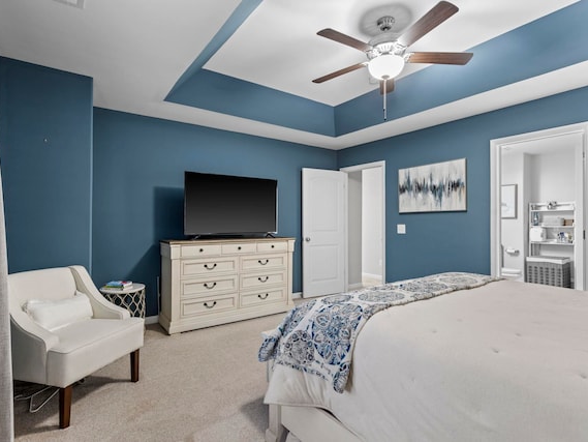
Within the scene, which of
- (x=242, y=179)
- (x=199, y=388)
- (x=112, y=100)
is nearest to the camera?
(x=199, y=388)

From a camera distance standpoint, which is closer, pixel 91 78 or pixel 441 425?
pixel 441 425

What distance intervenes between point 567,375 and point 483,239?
9.65ft

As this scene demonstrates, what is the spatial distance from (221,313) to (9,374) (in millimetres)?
2372

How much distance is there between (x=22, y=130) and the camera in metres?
2.54

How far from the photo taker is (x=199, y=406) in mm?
2077

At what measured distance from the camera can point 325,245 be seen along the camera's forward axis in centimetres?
514

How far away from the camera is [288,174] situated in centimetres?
493

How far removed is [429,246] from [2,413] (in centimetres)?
404

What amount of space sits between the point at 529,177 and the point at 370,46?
3.84 meters

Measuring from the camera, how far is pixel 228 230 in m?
4.00

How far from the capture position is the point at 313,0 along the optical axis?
238 cm

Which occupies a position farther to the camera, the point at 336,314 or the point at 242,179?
the point at 242,179

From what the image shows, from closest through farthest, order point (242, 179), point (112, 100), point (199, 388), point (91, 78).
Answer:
point (199, 388)
point (91, 78)
point (112, 100)
point (242, 179)

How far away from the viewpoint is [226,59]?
3.24 metres

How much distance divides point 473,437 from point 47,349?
2054 mm

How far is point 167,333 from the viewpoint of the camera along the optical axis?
342 centimetres

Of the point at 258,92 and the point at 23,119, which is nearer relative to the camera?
the point at 23,119

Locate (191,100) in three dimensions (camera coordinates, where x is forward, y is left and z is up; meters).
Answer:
(3.44, 1.06, 1.24)

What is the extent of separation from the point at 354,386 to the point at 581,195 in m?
2.93

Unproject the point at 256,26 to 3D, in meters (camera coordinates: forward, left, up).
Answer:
(2.67, 0.30, 1.56)

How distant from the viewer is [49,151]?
2.64 meters

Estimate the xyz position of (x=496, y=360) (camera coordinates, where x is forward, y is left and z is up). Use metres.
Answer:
(1.07, -0.65, -0.45)
